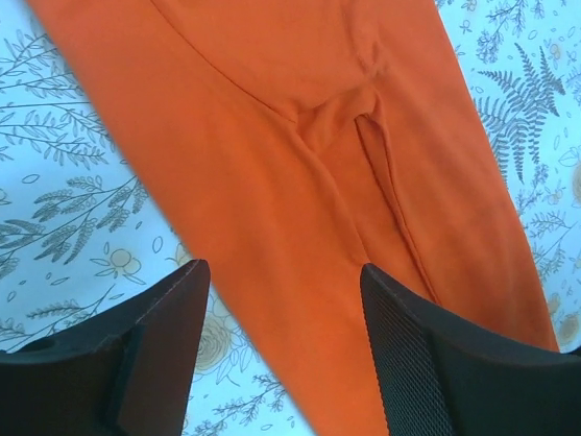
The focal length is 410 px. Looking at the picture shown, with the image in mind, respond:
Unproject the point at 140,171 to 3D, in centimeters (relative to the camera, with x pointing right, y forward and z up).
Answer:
(-8.3, 22.4, 2.6)

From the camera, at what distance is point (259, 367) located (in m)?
0.27

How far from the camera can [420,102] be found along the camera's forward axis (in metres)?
0.29

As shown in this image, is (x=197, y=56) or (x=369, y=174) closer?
(x=197, y=56)

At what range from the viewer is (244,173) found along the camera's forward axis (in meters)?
0.24

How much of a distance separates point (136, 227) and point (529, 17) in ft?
1.09

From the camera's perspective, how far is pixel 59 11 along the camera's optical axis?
0.648ft

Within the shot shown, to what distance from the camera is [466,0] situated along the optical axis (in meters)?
0.30

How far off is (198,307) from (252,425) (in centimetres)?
17.9

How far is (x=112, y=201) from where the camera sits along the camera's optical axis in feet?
0.73

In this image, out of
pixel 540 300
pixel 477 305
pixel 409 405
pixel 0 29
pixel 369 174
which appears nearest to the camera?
pixel 409 405

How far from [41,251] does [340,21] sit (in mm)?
216

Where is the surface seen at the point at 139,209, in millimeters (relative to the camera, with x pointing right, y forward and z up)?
(-85, 229, 5)

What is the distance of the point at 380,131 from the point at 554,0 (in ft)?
0.66

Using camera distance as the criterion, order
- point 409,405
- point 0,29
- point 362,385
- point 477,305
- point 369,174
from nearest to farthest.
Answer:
point 409,405 < point 0,29 < point 369,174 < point 362,385 < point 477,305

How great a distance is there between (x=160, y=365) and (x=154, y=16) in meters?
0.19

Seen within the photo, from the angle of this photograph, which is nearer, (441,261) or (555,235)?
(441,261)

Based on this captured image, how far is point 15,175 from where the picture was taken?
0.20m

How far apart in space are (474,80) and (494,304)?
17.9 centimetres

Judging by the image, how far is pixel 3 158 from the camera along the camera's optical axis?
0.662 feet

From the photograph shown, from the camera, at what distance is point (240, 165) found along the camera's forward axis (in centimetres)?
24.3

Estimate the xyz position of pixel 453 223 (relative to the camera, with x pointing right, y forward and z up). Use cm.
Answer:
(12.3, 31.0, -0.4)

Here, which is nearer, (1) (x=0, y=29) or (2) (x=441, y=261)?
(1) (x=0, y=29)
